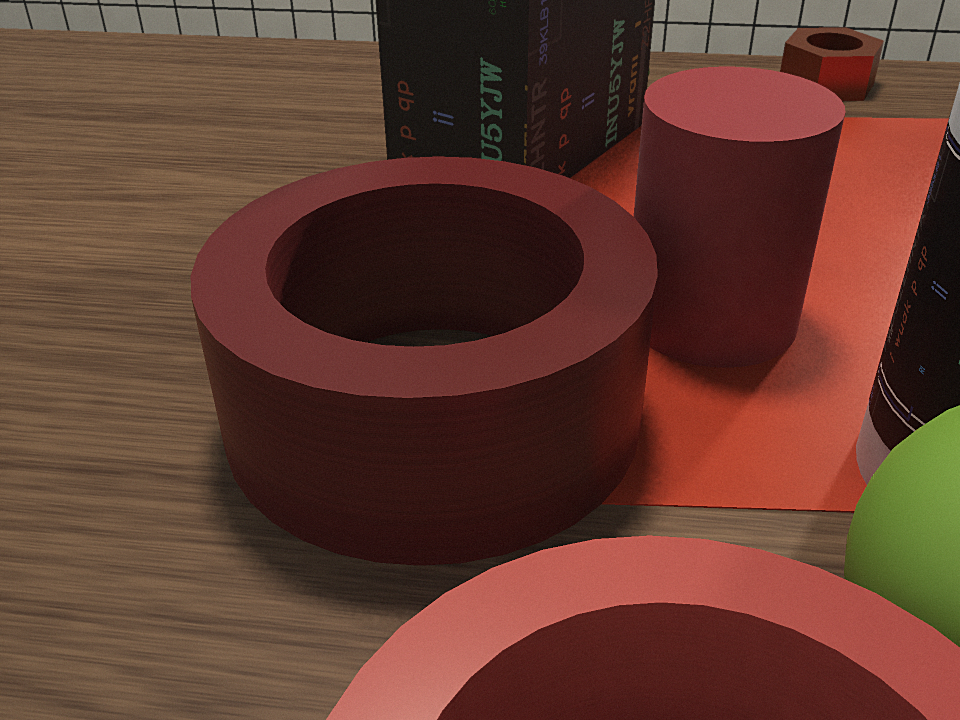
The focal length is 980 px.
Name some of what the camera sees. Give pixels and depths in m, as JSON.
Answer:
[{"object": "nut", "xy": [832, 65], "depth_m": 0.425}]

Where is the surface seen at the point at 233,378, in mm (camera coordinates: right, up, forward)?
(-53, -4, 210)

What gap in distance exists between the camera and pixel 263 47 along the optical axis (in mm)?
502

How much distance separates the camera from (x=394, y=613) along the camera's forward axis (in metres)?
0.210

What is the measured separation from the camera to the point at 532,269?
0.269m

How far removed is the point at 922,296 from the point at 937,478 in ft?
0.193

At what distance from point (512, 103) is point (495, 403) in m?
0.167

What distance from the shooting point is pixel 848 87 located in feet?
1.414

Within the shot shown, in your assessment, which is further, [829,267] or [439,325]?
[829,267]

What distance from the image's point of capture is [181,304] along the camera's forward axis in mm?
308

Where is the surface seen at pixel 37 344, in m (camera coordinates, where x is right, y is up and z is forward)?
(-0.132, 0.005, 0.292)

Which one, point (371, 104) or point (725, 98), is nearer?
point (725, 98)

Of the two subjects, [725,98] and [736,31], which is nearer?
[725,98]

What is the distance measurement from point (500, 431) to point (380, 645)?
5.1 cm

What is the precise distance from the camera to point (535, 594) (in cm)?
15.2

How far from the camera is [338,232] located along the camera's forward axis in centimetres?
26.4

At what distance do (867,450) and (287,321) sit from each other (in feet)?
0.463

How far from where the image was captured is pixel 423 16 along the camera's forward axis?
1.102 ft
